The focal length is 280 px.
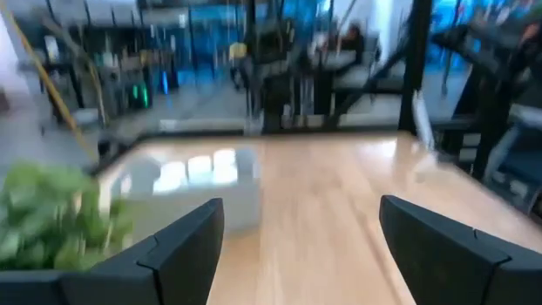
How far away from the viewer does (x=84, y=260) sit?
8.34 inches

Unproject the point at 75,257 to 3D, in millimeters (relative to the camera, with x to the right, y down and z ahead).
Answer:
(-144, 77, 206)

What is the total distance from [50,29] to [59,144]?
5.687 feet

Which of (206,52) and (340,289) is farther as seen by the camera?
(206,52)

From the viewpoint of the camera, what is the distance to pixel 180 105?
16.049ft

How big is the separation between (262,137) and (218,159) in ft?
1.05

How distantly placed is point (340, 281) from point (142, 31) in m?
5.17

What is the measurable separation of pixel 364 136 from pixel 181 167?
486 millimetres

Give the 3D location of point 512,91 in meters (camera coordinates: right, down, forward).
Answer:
(0.617, -0.157, 0.708)

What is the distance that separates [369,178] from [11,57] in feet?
16.99

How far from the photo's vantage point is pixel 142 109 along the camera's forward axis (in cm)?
481.7

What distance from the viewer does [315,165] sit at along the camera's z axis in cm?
58.1

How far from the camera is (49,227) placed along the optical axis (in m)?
0.20

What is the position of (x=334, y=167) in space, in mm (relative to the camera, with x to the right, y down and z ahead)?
(126, 31, 563)

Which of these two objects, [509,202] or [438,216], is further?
[509,202]

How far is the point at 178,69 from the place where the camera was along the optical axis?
4.79 metres

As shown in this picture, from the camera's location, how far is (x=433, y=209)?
1.352ft

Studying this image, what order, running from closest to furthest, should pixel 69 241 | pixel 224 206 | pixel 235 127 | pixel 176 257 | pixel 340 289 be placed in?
pixel 176 257
pixel 69 241
pixel 340 289
pixel 224 206
pixel 235 127

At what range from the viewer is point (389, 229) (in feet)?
0.32

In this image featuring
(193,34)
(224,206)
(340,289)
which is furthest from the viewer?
(193,34)

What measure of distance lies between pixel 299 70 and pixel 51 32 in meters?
4.79

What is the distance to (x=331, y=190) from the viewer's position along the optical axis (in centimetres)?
48.3

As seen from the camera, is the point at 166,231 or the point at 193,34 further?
the point at 193,34
